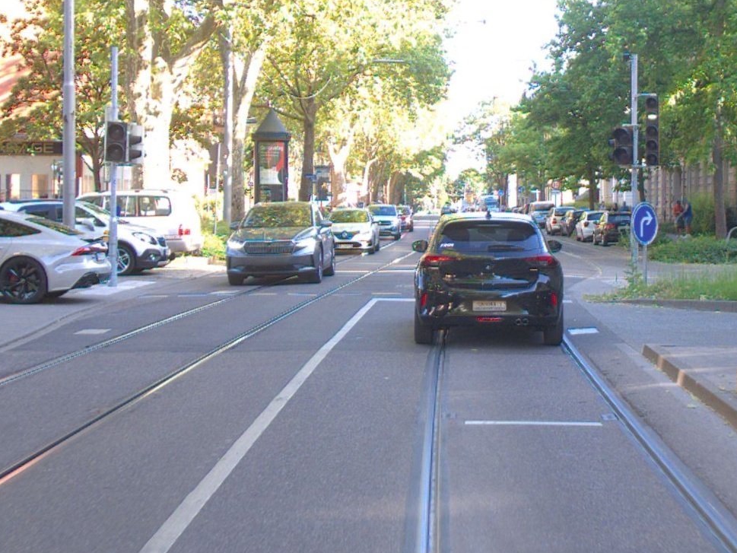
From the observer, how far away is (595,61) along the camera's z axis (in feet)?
152

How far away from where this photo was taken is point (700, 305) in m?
17.6

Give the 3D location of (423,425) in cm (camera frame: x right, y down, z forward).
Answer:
(39, 100, 872)

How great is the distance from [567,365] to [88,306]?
1028cm

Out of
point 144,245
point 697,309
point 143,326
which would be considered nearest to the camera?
point 143,326

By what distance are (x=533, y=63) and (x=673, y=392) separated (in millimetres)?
53609

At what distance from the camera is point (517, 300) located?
13.0 metres

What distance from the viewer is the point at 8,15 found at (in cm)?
6881

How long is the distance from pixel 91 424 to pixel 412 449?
256 cm

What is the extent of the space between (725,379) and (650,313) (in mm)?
7719

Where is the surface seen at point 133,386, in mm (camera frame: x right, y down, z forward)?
(-2032, 906, 10954)

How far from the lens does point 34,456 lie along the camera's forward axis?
26.3ft

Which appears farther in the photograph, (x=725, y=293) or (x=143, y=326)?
(x=725, y=293)

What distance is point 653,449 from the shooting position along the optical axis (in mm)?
7917

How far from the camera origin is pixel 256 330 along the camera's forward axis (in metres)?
15.7

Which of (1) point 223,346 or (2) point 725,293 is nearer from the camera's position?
(1) point 223,346

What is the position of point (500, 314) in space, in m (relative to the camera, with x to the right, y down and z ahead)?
(1.40, 0.38, 13.02)

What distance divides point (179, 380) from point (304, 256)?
44.6 ft

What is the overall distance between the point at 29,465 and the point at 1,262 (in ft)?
42.1

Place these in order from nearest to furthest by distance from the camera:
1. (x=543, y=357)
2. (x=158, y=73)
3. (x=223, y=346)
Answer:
(x=543, y=357)
(x=223, y=346)
(x=158, y=73)

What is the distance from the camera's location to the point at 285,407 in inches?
375

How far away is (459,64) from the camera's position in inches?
2896

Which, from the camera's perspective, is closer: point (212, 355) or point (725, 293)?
point (212, 355)
